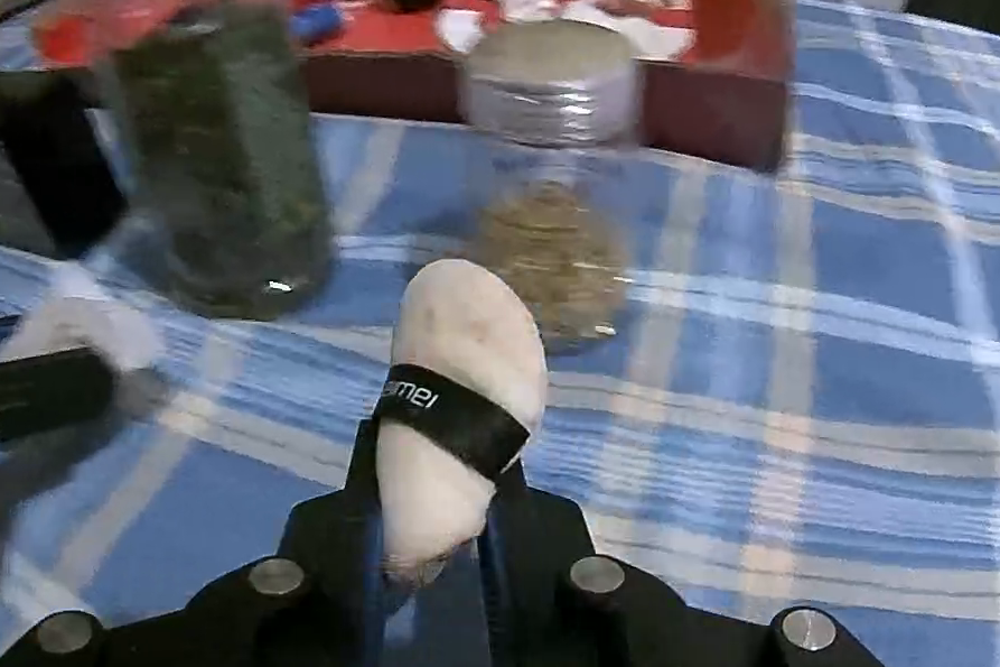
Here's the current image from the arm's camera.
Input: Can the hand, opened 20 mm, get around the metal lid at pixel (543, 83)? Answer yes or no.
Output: No
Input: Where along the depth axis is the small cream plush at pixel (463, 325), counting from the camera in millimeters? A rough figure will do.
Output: Around 104 mm
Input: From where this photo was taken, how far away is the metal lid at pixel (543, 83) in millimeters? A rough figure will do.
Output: Around 139 mm
